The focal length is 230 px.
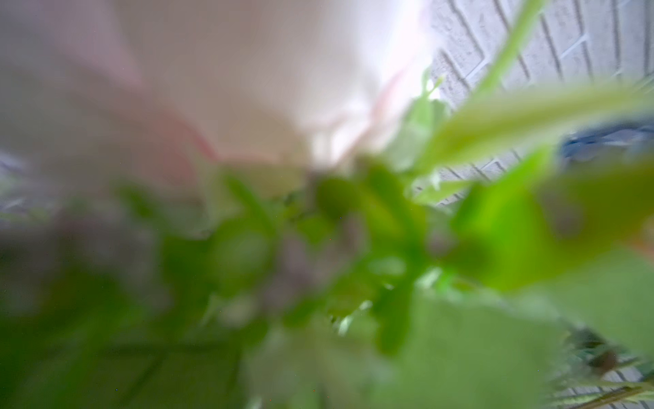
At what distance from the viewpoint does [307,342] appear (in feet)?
0.355

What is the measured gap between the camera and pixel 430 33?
15.68 inches

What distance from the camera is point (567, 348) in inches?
4.57

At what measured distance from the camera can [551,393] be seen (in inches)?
4.23

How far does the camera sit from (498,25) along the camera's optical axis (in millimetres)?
407

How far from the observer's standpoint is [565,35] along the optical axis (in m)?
0.437

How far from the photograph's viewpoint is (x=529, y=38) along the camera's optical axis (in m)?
0.433

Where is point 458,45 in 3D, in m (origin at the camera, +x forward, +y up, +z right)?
(0.423, 0.289, 0.253)

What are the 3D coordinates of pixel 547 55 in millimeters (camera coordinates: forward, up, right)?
(463, 297, 457)

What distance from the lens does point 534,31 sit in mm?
424

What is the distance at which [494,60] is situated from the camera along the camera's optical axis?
453 millimetres
